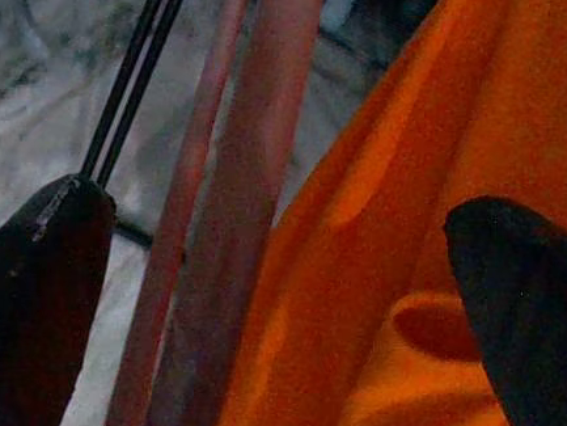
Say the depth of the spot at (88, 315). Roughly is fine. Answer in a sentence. The spot at (88, 315) lies at roughly 3 inches from the camera.
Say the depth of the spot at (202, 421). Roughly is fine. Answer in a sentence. The spot at (202, 421) lies at roughly 3 inches from the camera.
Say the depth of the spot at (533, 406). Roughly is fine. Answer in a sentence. The spot at (533, 406) lies at roughly 3 inches from the camera.
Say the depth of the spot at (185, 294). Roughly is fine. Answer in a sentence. The spot at (185, 294) lies at roughly 3 inches from the camera.
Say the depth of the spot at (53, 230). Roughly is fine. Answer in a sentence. The spot at (53, 230) lies at roughly 3 inches from the camera.
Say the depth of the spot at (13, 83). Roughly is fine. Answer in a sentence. The spot at (13, 83) lies at roughly 34 inches from the camera.
